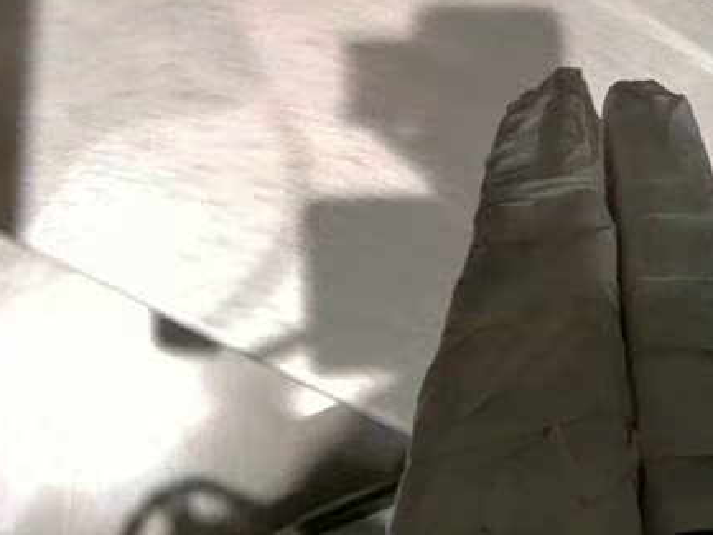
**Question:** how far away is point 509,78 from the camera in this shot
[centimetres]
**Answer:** It's roughly 37.6 centimetres from the lens.

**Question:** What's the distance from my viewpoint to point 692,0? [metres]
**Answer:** Roughly 0.383 metres.

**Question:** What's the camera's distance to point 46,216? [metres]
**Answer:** Maybe 0.358 metres.

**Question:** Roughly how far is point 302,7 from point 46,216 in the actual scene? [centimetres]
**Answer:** Looks like 10.8 centimetres.

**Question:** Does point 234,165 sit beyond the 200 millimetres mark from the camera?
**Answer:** yes

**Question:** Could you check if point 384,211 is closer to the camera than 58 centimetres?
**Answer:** yes

